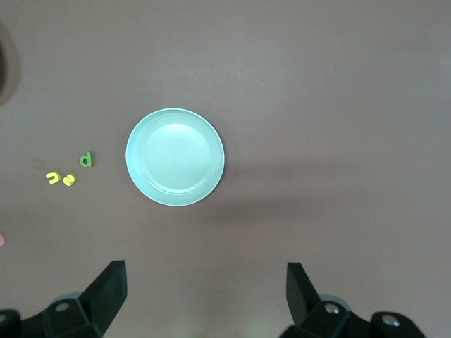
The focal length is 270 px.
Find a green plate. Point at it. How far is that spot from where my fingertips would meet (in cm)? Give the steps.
Where the fingertips would meet: at (209, 269), depth: about 16.4 cm
Green plate: at (174, 156), depth: about 56.5 cm
Forward = object depth - fingertip depth = 56.5 - 16.4 = 40.1 cm
Right of the fingertips: about -9.9 cm
Down from the fingertips: about -8.8 cm
Straight-line distance = sqrt(forward^2 + right^2 + down^2) = sqrt(40.1^2 + (-9.9)^2 + (-8.8)^2) = 42.2 cm
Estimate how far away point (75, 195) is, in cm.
59.5
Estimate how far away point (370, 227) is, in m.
0.58
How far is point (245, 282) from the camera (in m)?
0.61
